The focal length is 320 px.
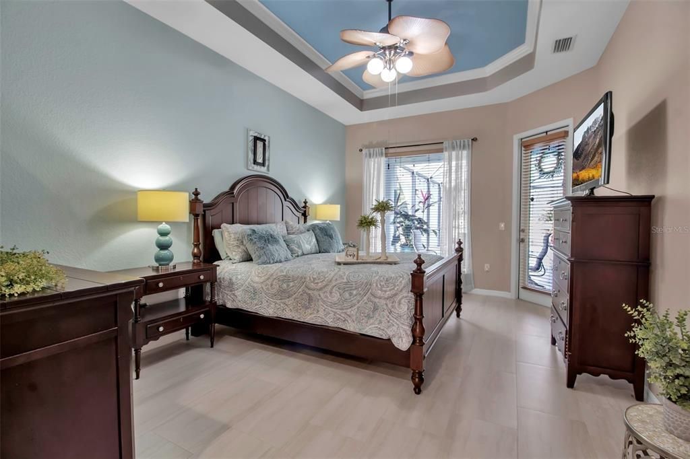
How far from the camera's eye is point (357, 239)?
19.8 feet

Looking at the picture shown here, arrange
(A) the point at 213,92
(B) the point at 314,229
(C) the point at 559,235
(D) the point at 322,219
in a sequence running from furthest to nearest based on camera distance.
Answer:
(D) the point at 322,219, (B) the point at 314,229, (A) the point at 213,92, (C) the point at 559,235

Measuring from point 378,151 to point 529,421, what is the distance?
15.3 ft

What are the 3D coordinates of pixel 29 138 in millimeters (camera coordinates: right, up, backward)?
(-2101, 609, -2111)

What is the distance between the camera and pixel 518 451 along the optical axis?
1.62 m

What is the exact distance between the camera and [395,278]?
2.28 meters

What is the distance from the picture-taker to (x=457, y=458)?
5.16ft

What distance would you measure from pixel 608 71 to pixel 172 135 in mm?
4333

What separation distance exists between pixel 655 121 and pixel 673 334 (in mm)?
1710

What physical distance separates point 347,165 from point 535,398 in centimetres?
480

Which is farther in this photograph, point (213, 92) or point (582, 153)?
point (213, 92)

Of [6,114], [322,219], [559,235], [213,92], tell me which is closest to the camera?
[6,114]

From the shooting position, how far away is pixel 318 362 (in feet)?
8.65

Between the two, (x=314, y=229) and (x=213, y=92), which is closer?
(x=213, y=92)

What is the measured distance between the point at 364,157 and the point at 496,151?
2214 millimetres

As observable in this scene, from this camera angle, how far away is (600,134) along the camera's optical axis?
225cm

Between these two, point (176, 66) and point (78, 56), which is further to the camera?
point (176, 66)

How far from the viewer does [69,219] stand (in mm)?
2320

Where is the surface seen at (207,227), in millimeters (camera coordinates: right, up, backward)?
(-1437, 18, -3318)

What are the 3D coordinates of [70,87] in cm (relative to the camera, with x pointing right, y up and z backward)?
(-199, 103, -229)

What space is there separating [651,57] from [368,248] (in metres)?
2.51

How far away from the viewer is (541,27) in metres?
2.93

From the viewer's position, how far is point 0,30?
196cm
